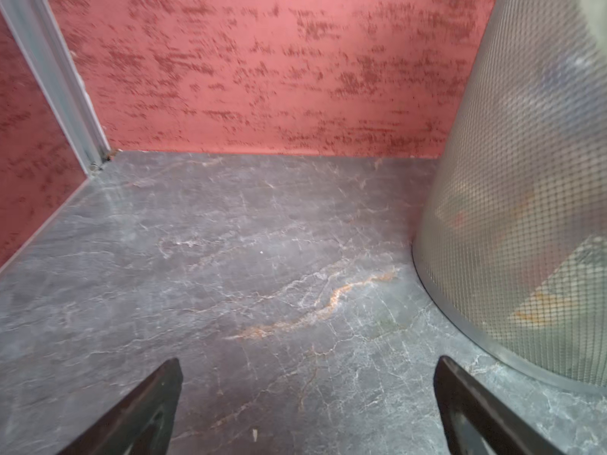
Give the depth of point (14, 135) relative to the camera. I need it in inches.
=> 12.5 inches.
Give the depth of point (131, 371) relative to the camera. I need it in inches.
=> 7.4 inches.
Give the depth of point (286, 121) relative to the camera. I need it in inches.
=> 17.3 inches.
